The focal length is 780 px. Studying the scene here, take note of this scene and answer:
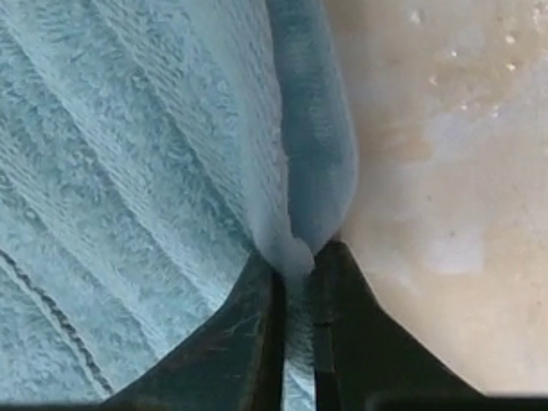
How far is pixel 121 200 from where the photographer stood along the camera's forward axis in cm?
13.7

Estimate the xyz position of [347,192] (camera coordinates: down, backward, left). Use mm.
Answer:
(-2, -137, -13)

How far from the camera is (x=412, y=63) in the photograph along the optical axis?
12.3 cm

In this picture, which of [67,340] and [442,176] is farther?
[67,340]

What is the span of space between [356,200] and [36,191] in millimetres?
56

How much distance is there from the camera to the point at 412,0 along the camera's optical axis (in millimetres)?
117

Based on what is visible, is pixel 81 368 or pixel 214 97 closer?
pixel 214 97

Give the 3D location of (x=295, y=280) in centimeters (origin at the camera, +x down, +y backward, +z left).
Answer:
(1.1, -12.0, -0.4)

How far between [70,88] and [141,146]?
0.047 ft

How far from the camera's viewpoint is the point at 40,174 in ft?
0.446

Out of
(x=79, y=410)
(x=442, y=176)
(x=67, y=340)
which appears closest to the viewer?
(x=79, y=410)

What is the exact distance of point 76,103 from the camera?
0.415ft

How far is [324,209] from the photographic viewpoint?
13.7cm

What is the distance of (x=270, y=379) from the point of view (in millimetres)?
84

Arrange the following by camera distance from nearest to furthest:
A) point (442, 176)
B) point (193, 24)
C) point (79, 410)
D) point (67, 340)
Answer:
point (79, 410), point (193, 24), point (442, 176), point (67, 340)

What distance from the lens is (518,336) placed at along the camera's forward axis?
16.1 cm

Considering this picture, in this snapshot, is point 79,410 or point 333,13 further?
point 333,13

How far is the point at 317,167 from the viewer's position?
13.3 centimetres

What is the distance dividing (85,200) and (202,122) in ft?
0.089

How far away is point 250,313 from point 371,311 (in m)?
0.016

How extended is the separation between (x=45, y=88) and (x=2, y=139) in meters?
0.013

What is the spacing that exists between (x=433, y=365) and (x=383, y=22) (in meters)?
0.056

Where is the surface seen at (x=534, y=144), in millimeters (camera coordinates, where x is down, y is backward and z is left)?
(-11, -131, -45)
